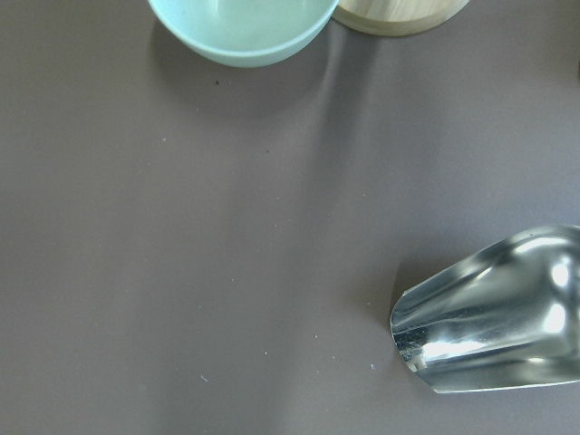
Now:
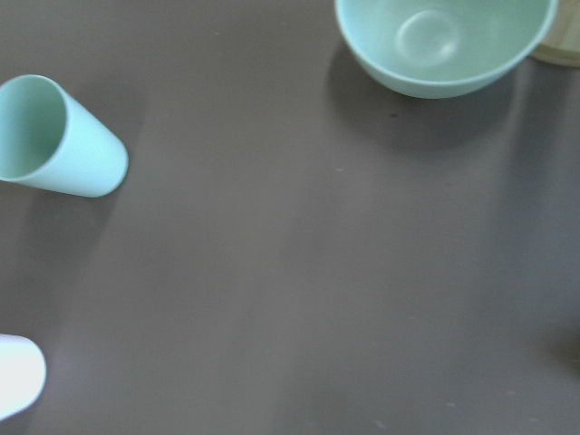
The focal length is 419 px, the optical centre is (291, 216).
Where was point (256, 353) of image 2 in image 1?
[88, 326]
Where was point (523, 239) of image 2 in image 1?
[332, 200]
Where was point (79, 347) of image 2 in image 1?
out of view
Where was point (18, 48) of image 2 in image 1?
out of view
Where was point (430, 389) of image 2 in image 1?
[253, 341]
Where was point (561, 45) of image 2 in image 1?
[367, 15]
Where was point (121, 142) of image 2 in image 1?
out of view
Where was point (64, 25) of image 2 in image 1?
out of view
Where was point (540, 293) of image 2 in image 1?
[346, 248]
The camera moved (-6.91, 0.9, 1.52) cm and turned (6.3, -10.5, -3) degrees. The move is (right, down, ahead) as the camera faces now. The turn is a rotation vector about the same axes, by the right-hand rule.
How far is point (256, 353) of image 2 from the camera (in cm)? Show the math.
Match in image 1: (88, 326)
Lens distortion: small
Without the rotation = (88, 326) rotated by (-6.3, 10.5, 3) degrees = (165, 359)
Shift in x = 165 - 256 = -91 px
Pixels from centre = 165 - 291 = -126 px
Depth = (focal length * move right - pixels from centre * move ahead) / shift = (419 * (-6.91) - (-126) * 1.52) / (-91) = (-2895.29 - (-191.52)) / (-91) = -2703.77 / (-91) = 29.7 cm
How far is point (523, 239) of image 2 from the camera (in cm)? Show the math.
Match in image 1: (332, 200)
Lens distortion: small
Without the rotation = (332, 200) rotated by (-6.3, 10.5, 3) degrees = (412, 251)
Shift in x = 412 - 523 = -111 px
Pixels from centre = 412 - 291 = 121 px
Depth = (focal length * move right - pixels from centre * move ahead) / shift = (419 * (-6.91) - 121 * 1.52) / (-111) = (-2895.29 - 183.92) / (-111) = -3079.21 / (-111) = 27.7 cm
